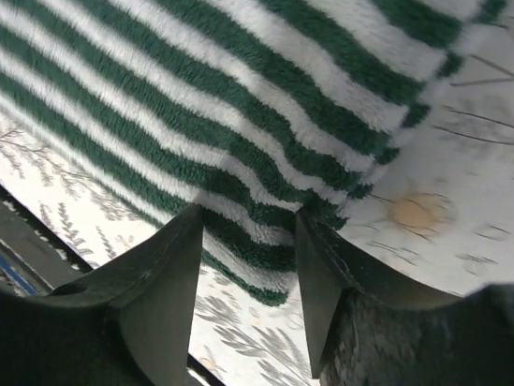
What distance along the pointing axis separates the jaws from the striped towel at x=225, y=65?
About 2.7 cm, forward only.
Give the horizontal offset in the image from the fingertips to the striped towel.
Probably 0.7 cm left.
